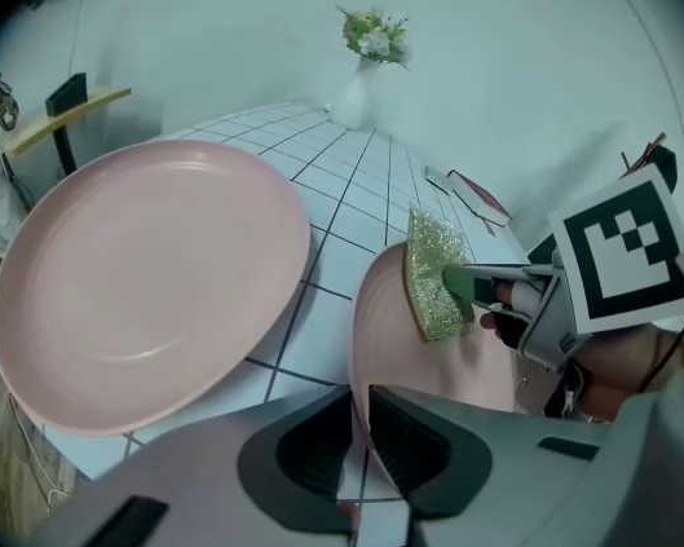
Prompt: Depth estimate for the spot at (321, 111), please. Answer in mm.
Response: Around 552 mm

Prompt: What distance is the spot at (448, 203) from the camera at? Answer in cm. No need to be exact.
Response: Around 43 cm

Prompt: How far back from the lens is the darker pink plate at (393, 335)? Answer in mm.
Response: Around 146 mm

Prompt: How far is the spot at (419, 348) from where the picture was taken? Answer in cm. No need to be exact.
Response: Around 15 cm

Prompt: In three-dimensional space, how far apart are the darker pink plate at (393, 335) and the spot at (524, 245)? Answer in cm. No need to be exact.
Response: Around 130 cm

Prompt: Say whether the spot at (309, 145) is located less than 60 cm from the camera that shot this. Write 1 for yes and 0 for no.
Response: 1

